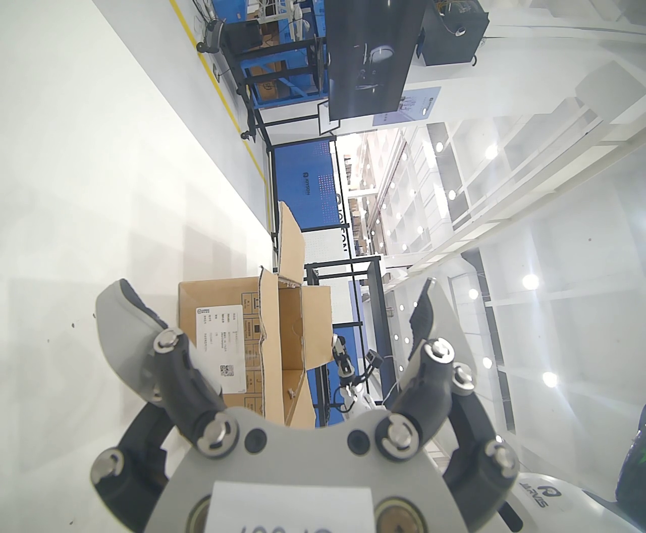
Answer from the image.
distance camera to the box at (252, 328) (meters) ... 0.4
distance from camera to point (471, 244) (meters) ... 4.7
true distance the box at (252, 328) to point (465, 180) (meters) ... 5.4
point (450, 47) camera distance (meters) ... 2.7
